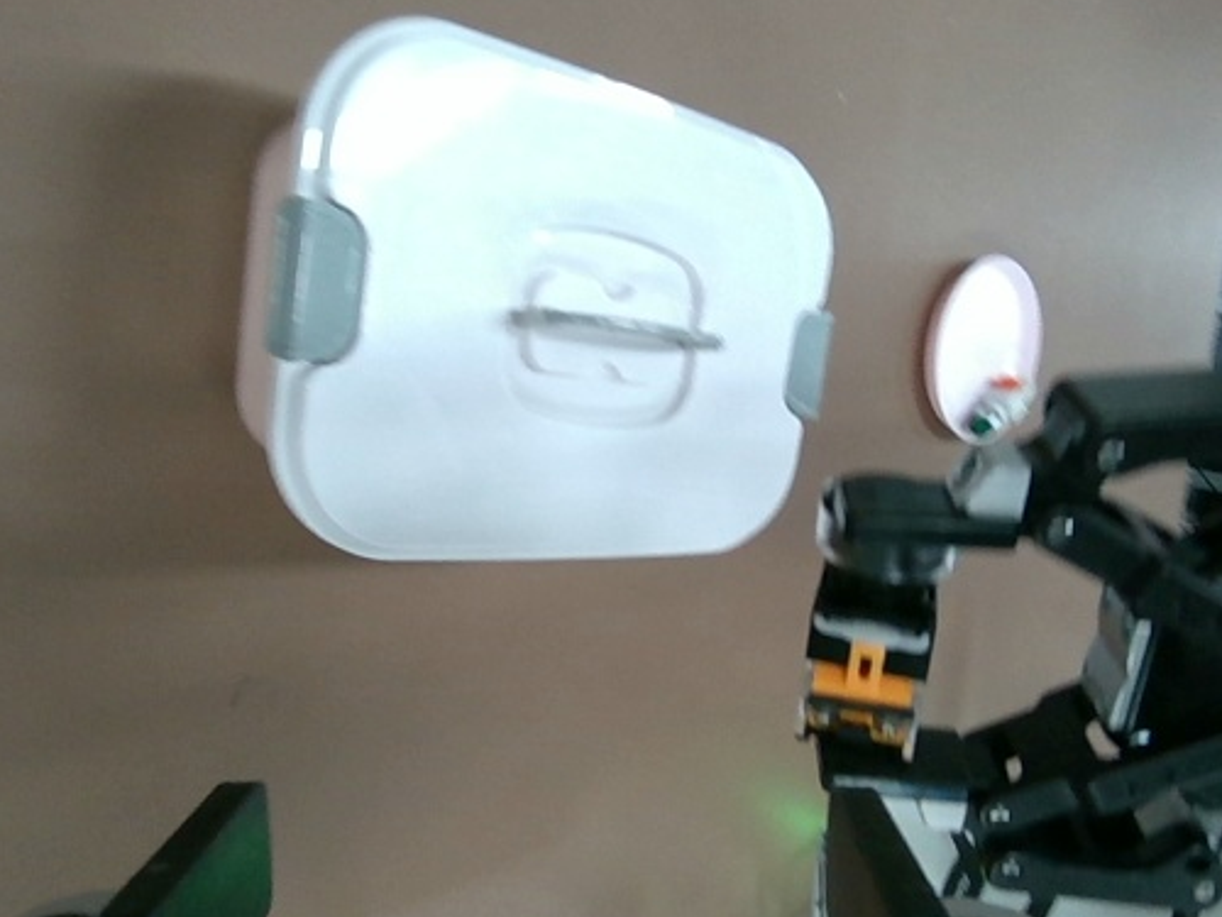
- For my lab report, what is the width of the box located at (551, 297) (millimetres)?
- About 331 mm, judging by the image.
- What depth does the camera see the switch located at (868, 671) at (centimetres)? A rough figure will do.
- The camera is 22 cm from the switch located at (868, 671).
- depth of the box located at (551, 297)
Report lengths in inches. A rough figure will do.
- The box located at (551, 297) sits about 18 in away.
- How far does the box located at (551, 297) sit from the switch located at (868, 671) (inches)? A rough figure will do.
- 11 in
